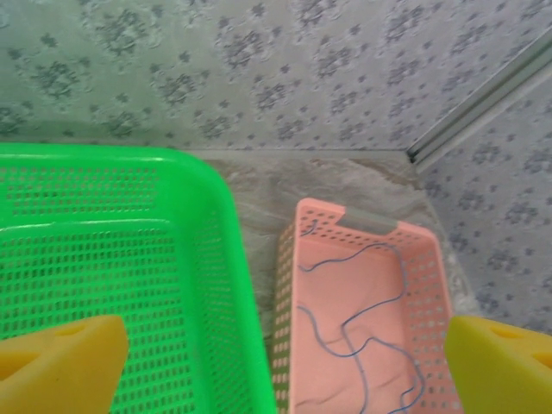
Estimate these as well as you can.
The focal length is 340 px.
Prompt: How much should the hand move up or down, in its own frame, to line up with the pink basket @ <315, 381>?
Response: 27.6 cm down

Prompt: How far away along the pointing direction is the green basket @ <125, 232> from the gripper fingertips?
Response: 25.9 cm

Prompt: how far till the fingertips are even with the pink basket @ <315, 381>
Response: 19.5 cm

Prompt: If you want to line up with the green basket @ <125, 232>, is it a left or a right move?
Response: left

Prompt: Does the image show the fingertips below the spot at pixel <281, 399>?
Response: no

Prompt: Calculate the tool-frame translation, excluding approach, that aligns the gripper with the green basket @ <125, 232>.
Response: 17.8 cm to the left, 11.7 cm down

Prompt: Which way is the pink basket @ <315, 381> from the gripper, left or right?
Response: right

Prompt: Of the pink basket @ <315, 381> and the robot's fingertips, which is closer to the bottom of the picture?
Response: the pink basket @ <315, 381>

